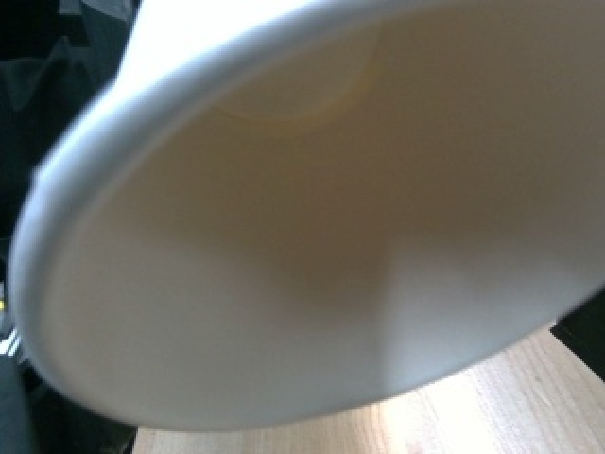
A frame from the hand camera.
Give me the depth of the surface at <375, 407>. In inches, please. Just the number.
7.4
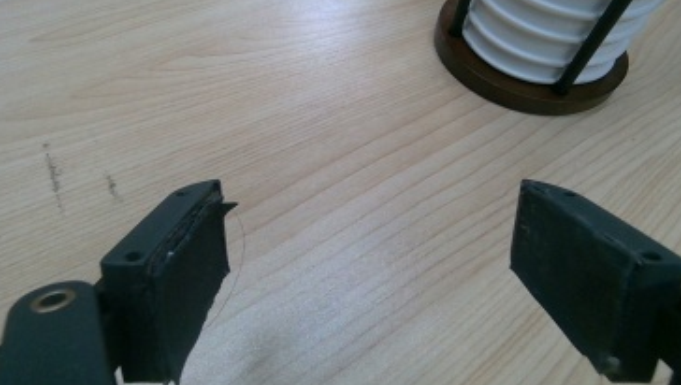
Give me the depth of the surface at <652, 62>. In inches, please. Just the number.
9.7
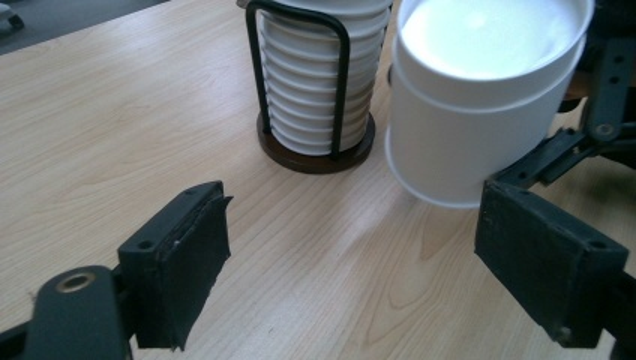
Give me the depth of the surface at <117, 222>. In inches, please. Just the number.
9.2
